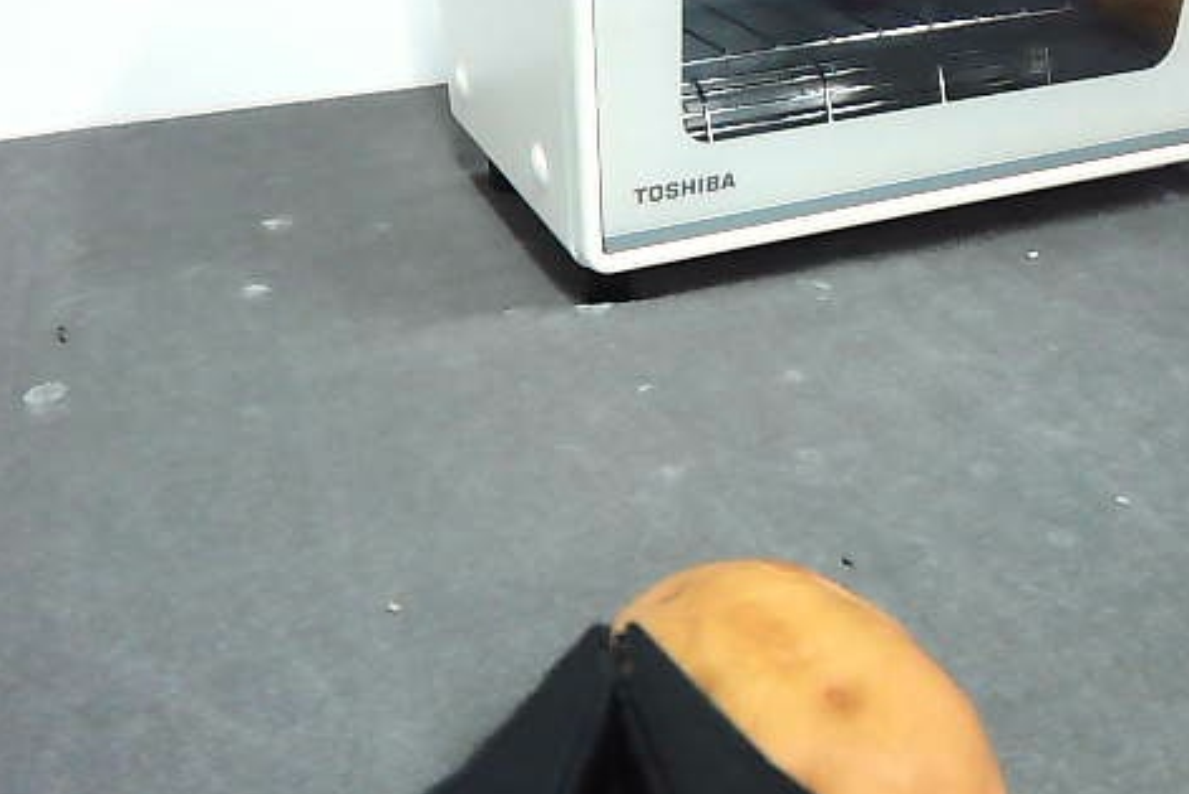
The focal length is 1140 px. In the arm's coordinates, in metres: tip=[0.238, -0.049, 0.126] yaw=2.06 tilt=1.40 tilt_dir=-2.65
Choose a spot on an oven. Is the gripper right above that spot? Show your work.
Oven: at (898, 16)
Spot straight below the gripper: below the image
Gap right in the image ≈ 0.108 m
Gap up in the image ≈ 0.362 m
Image right, in the arm's axes = (cos(yaw), sin(yaw)) = (cos(2.06), sin(2.06)) = (-0.470, 0.883)
Image up, in the arm's axes = (-sin(yaw), cos(yaw)) = (-0.883, -0.470)
Move = gap right × image right + gap up × image up = 0.108 × (-0.470, 0.883) + 0.362 × (-0.883, -0.470) = (-0.370, -0.075) m
New position = tip + move = (0.238, -0.049) + (-0.370, -0.075) = (-0.132, -0.124) m
Length of the move = √((-0.370)² + (-0.075)²) = 0.378 m
Lined up (within 0.02 m)? 0.378 ≥ 0.02, so no
